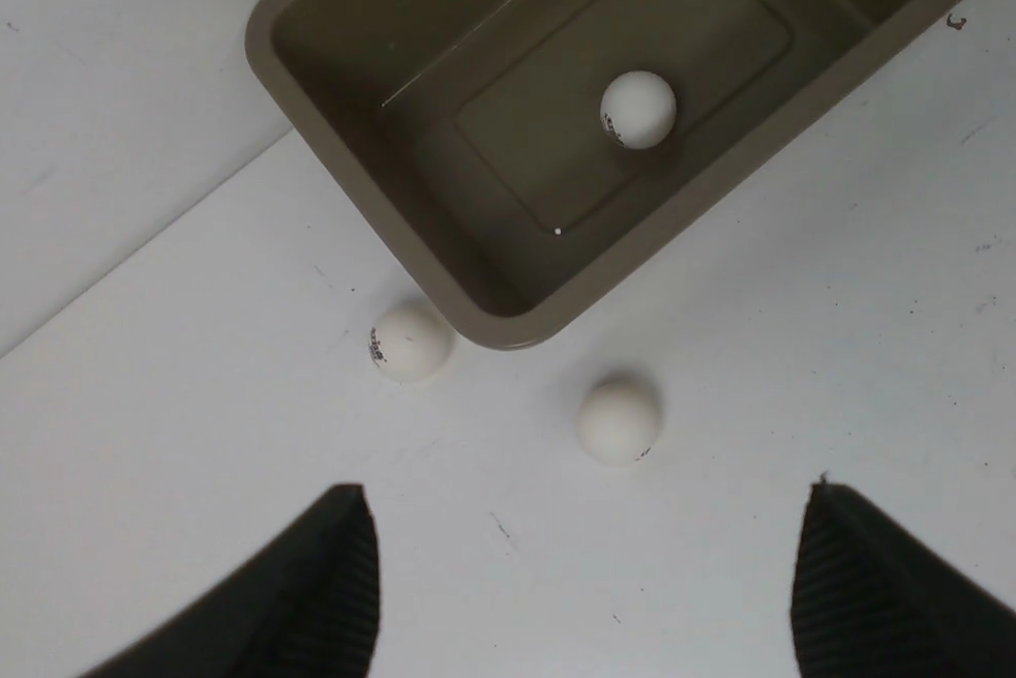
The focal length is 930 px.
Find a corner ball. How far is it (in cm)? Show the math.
Location: (410, 343)
Edge pixels: (385, 311), (434, 373)
Size in the image = sqrt((434 - 385)^2 + (373 - 311)^2) = 79 px
True size ≈ 3.9 cm
Depth = focal length * true size / size in the image = 930 * 3.9 / 79 = 45.9 cm
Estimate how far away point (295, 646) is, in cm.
8.9
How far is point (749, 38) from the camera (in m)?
0.52
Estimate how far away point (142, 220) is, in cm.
52.5
